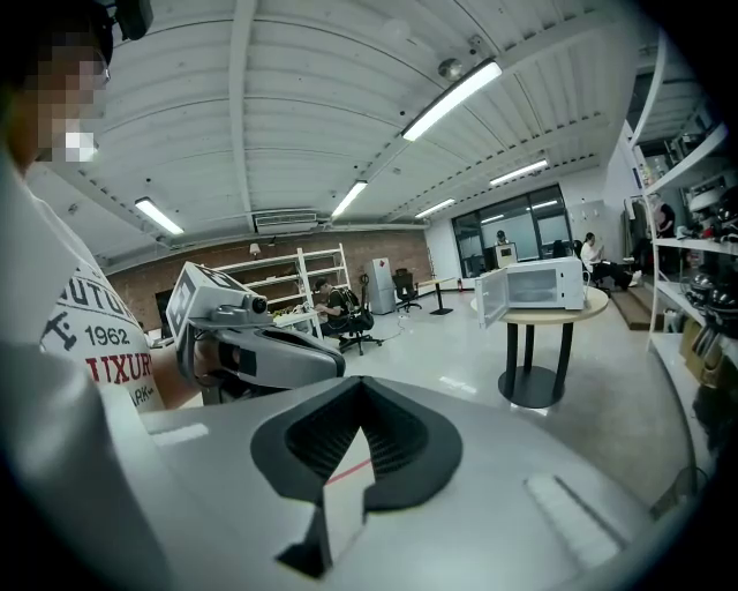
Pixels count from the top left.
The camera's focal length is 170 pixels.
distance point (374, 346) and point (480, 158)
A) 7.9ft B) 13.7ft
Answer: B
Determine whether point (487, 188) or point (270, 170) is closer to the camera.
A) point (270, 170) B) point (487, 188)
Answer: A
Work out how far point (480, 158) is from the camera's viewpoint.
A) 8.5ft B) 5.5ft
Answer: A
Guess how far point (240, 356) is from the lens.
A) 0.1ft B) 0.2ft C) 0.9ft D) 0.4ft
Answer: D
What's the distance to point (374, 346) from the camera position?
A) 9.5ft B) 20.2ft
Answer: A
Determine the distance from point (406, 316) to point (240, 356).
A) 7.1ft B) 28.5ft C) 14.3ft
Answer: C
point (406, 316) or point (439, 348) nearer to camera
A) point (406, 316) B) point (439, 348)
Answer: B
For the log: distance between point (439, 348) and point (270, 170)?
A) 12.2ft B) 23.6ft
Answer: A
